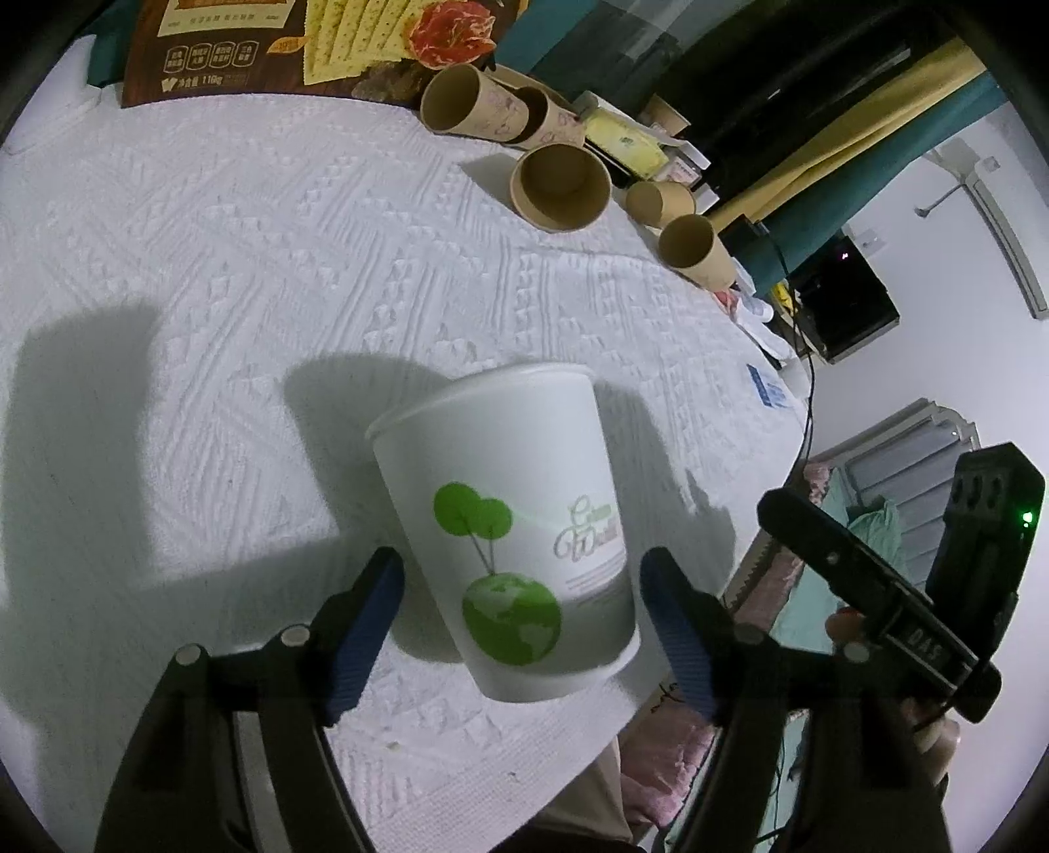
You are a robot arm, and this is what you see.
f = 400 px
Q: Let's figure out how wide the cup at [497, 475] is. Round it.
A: 0.06 m.
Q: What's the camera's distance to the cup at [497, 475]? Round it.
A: 0.09 m.
